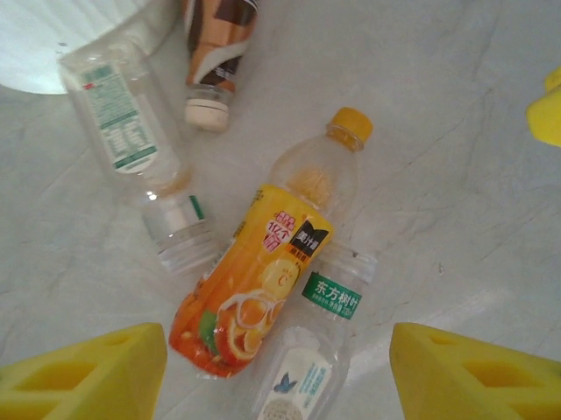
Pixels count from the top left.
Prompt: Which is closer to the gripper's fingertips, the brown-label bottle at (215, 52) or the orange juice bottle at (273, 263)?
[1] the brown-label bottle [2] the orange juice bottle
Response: 2

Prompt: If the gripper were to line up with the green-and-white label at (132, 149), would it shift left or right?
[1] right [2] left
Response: 2

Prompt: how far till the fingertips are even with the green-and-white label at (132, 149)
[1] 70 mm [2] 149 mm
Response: 2

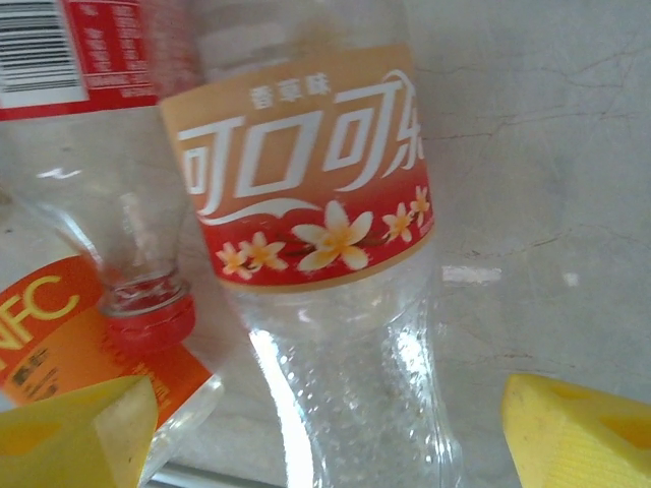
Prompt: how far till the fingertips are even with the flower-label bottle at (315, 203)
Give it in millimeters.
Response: 9 mm

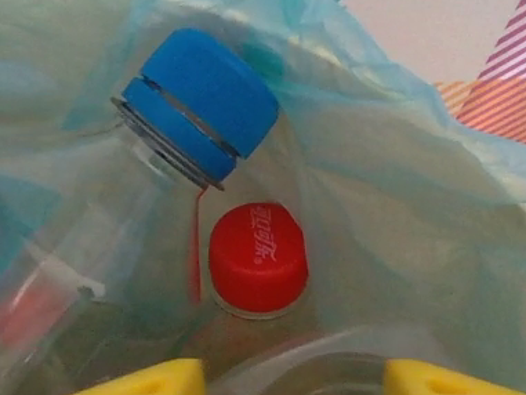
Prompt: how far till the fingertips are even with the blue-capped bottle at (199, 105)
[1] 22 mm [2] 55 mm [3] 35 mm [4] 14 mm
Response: 3

